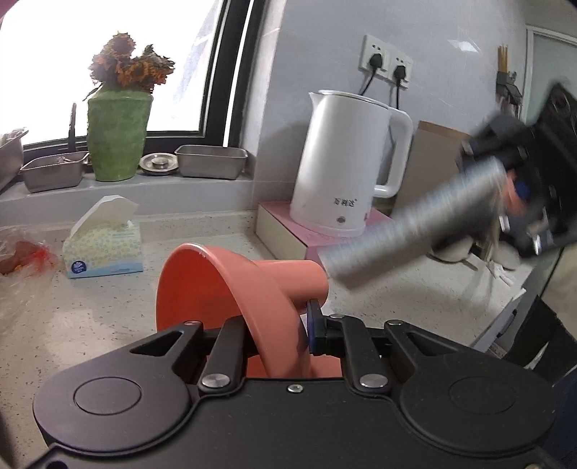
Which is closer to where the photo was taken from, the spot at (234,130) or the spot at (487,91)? The spot at (234,130)
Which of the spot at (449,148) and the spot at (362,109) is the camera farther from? The spot at (449,148)
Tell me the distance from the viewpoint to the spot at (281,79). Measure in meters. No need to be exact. 0.42 meters
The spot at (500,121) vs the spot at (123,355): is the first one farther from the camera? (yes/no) Yes
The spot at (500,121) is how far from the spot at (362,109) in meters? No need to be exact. 0.24 meters
